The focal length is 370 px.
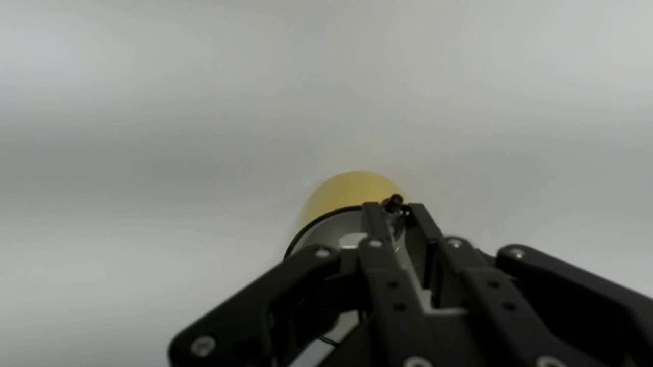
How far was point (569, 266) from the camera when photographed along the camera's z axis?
0.11 meters

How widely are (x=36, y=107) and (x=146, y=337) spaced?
0.689ft

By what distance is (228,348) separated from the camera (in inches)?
3.25

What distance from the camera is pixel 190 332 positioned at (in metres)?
0.09

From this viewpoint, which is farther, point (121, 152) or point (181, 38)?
point (121, 152)

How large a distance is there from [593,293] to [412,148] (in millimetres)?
182

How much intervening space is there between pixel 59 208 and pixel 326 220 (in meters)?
0.23

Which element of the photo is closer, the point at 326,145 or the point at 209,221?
the point at 326,145

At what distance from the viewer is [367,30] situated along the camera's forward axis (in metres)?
0.25

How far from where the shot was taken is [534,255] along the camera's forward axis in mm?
120

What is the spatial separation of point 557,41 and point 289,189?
20.9cm

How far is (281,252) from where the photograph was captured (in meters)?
0.31

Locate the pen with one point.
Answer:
[395,202]

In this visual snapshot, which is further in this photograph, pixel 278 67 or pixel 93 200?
pixel 93 200

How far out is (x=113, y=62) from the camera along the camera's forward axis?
0.838 feet

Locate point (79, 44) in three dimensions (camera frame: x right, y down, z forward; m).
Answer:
(-0.167, -0.095, 0.251)

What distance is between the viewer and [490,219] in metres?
0.29

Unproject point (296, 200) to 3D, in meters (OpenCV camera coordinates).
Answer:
(-0.025, 0.011, 0.289)
